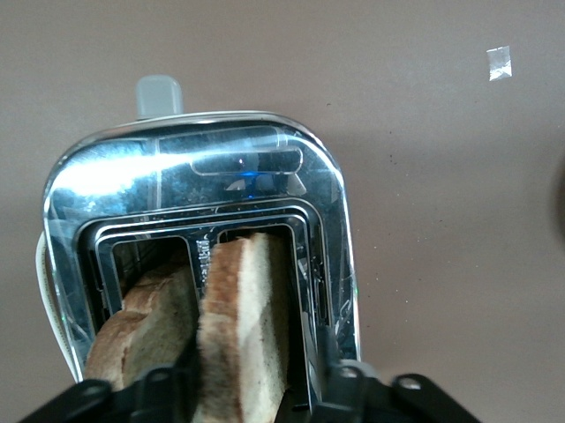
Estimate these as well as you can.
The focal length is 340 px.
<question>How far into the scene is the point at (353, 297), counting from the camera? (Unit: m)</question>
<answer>Approx. 0.181 metres</answer>
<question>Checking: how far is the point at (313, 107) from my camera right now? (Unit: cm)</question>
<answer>Approx. 33.5 centimetres</answer>
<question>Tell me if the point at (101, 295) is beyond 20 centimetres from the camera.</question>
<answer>Nope</answer>
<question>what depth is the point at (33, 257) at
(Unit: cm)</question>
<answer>Approx. 34.2 centimetres</answer>
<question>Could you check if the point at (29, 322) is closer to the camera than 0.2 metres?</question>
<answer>Nope</answer>
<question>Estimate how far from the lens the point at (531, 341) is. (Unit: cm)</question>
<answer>Approx. 40.8 centimetres</answer>
